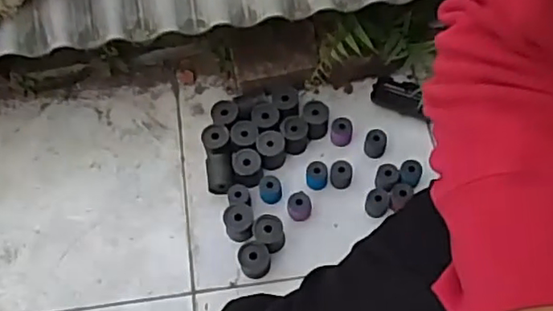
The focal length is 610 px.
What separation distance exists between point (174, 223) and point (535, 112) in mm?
696

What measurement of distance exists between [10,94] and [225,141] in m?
0.417

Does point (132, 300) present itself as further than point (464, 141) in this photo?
Yes

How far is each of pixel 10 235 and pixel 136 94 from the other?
30.6 centimetres

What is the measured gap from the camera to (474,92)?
321 millimetres

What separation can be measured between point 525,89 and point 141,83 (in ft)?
2.761

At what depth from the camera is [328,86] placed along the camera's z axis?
1018mm

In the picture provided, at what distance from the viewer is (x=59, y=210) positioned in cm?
94.3

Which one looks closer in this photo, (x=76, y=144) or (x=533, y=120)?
(x=533, y=120)

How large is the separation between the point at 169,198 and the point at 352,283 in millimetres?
616

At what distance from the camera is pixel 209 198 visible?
947 mm

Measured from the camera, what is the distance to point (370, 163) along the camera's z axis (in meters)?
0.962

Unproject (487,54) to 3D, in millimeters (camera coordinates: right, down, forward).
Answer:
(112, -53, 327)

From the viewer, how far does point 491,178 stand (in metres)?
0.294

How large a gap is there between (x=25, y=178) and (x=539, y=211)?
2.839 feet

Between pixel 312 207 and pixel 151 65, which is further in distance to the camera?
pixel 151 65

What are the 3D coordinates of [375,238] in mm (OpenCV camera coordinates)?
(64, 54, 390)

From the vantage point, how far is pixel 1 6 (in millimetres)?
864

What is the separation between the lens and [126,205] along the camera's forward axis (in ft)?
3.097

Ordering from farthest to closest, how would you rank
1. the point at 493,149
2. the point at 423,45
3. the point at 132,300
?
the point at 423,45 → the point at 132,300 → the point at 493,149

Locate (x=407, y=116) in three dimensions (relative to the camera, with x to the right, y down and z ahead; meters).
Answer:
(0.212, -0.061, 0.984)

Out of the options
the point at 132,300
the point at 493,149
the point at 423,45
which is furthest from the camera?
the point at 423,45

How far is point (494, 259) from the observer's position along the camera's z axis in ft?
0.915
